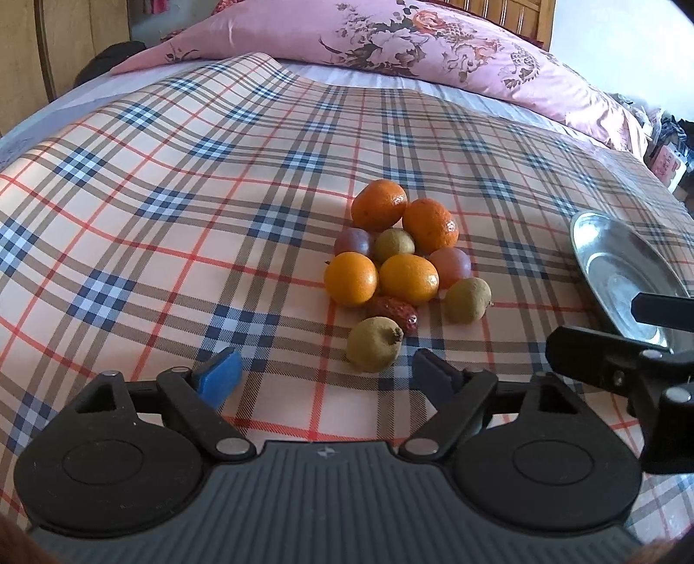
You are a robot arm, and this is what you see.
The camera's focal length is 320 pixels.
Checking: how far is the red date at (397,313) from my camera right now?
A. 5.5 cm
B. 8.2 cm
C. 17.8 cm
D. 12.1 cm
C.
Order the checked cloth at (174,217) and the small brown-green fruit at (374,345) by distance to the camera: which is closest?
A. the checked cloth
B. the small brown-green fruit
B.
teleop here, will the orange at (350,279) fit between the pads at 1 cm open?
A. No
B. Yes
A.
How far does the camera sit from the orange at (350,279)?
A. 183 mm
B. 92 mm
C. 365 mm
A.
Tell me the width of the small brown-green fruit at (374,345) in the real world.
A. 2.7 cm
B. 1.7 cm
A.
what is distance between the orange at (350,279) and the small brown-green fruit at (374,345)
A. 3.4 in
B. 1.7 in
B.
